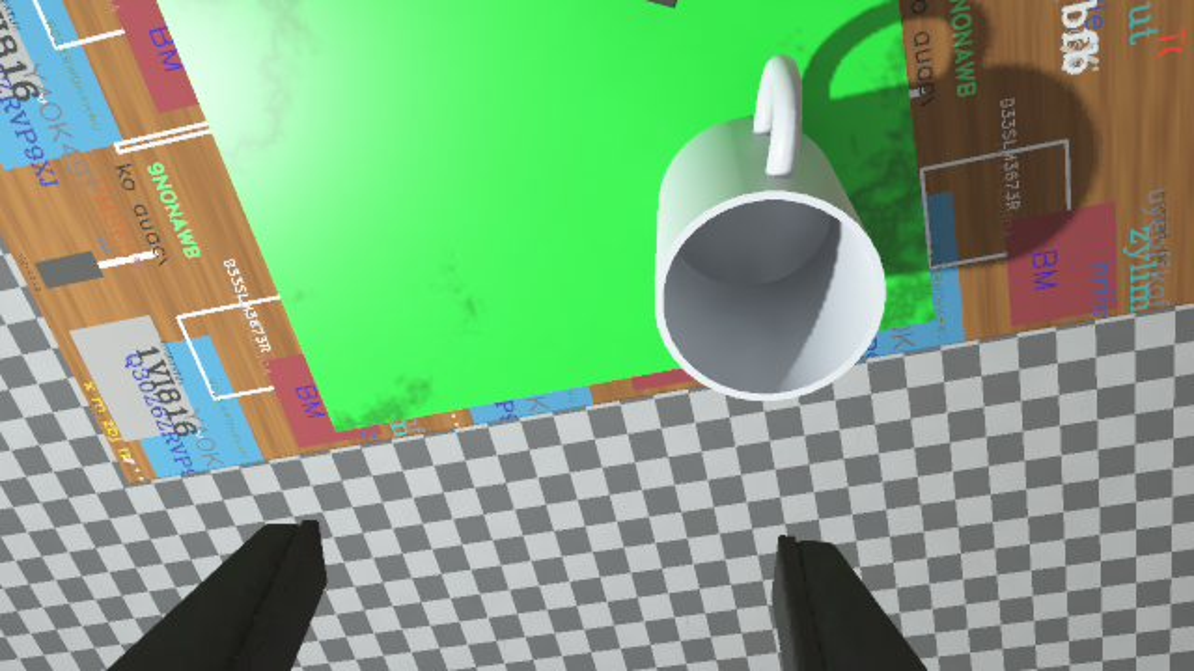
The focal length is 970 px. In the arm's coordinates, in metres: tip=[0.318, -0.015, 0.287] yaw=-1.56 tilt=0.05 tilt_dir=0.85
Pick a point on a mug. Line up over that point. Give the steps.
Mug: at (765, 260)
Going straight down, the gripper lands at: (632, 94)
Offset right in the image ≈ 0.064 m
Offset up in the image ≈ -0.073 m
Image right, in the arm's axes = (cos(yaw), sin(yaw)) = (cos(-1.56), sin(-1.56)) = (0.011, -1.000)
Image up, in the arm's axes = (-sin(yaw), cos(yaw)) = (1.000, 0.011)
Move = offset right × image right + offset up × image up = 0.064 × (0.011, -1.000) + (-0.073) × (1.000, 0.011) = (-0.072, -0.065) m
Target = tip + move = (0.318, -0.015) + (-0.072, -0.065) = (0.246, -0.080) m
Length of the move = √((-0.072)² + (-0.065)²) = 0.097 m
Lined up before the move (within 0.02 m)? 0.097 ≥ 0.02, so no
